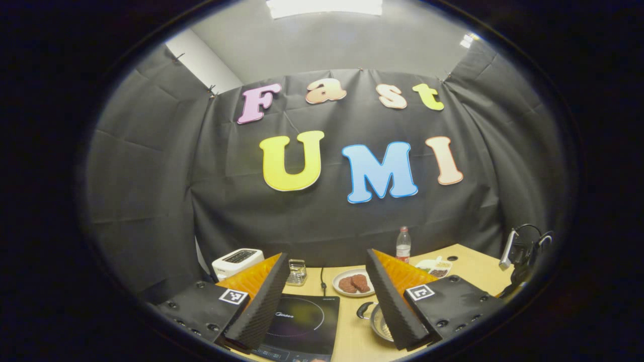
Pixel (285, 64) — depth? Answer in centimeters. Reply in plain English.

The picture puts pixel (285, 64) at a depth of 173 cm.

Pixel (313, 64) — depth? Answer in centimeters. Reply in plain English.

The picture puts pixel (313, 64) at a depth of 174 cm.

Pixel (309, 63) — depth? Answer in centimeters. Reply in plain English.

The picture puts pixel (309, 63) at a depth of 171 cm.

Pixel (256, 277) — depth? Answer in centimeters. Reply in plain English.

The picture puts pixel (256, 277) at a depth of 9 cm.

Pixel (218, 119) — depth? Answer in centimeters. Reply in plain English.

The picture puts pixel (218, 119) at a depth of 92 cm.

